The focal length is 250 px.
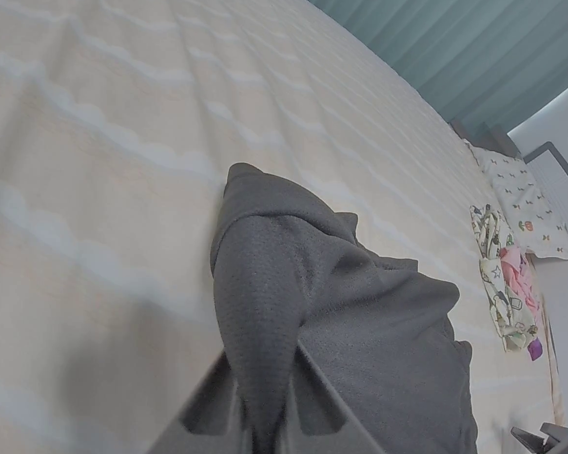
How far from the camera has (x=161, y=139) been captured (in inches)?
6.13

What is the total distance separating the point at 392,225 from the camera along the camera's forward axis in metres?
0.28

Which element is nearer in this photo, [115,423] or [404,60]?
[115,423]

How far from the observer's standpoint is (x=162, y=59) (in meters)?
0.19

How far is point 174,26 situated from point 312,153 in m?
0.22

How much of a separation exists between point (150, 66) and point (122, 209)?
0.466 ft

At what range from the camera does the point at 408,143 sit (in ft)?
1.58

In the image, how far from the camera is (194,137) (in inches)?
6.82

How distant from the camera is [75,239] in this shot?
10.3 cm

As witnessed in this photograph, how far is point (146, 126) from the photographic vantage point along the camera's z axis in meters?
0.15

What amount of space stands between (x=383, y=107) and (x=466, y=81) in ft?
4.33

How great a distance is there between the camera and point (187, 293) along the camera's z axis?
5.03 inches

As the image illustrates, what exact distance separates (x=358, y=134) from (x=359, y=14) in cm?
126.8

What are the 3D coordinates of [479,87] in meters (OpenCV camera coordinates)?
(1.261, -0.846, 1.238)

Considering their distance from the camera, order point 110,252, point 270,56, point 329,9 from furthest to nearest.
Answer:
1. point 329,9
2. point 270,56
3. point 110,252

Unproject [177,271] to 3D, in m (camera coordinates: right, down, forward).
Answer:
(-0.057, 0.025, 0.130)

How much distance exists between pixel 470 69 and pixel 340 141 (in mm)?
1596

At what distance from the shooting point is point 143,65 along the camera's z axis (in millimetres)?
171

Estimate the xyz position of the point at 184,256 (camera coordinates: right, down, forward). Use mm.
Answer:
(-55, 17, 135)

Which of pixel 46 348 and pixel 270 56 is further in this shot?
pixel 270 56

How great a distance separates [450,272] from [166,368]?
37.8 centimetres

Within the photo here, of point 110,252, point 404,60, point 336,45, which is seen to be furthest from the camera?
point 404,60

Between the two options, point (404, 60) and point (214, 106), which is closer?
point (214, 106)
